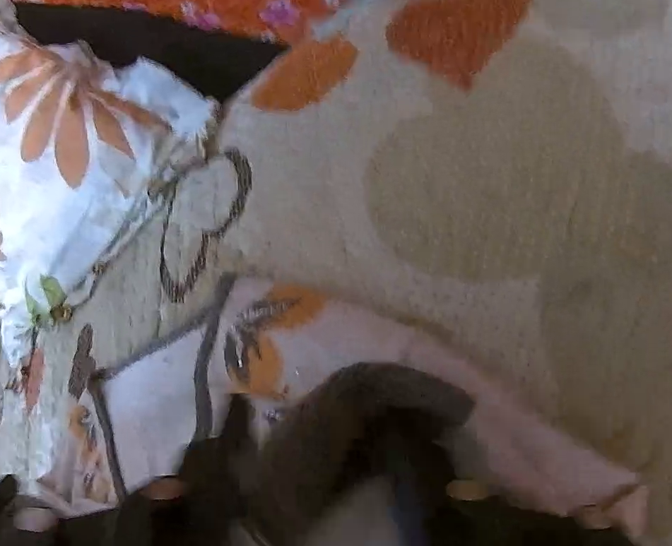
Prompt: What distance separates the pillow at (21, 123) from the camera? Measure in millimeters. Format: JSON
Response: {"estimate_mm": 276}

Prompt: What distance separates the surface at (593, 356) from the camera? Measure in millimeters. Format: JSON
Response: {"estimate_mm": 118}

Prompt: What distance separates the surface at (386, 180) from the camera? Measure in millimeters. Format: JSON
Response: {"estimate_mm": 191}

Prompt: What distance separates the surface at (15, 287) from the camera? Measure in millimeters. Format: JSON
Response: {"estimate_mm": 399}

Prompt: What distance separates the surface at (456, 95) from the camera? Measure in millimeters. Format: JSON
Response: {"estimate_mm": 182}

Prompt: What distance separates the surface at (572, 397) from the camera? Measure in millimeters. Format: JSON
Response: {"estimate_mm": 118}

